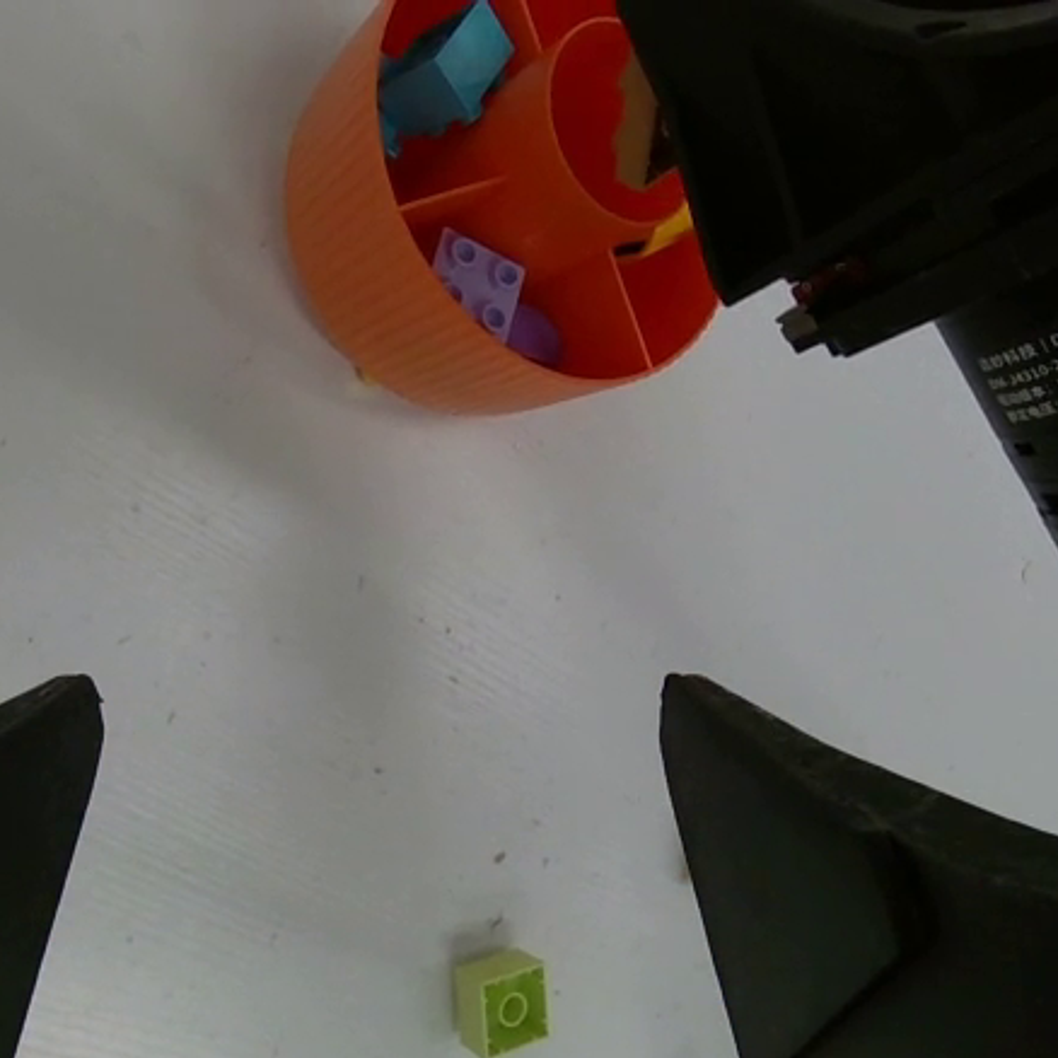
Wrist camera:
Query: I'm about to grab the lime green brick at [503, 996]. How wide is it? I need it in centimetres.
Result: approximately 3.6 centimetres
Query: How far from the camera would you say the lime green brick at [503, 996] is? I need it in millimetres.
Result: approximately 373 millimetres
